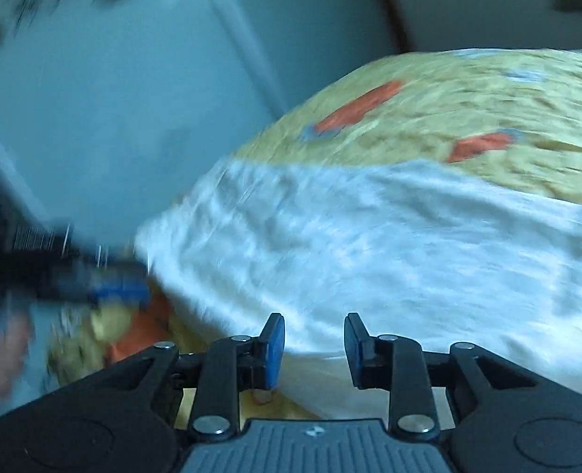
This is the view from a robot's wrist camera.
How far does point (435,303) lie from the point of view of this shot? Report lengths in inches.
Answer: 7.8 inches
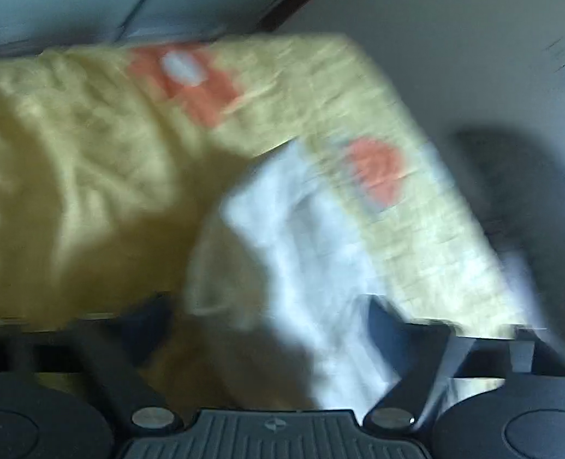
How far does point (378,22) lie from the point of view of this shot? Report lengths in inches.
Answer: 53.4 inches
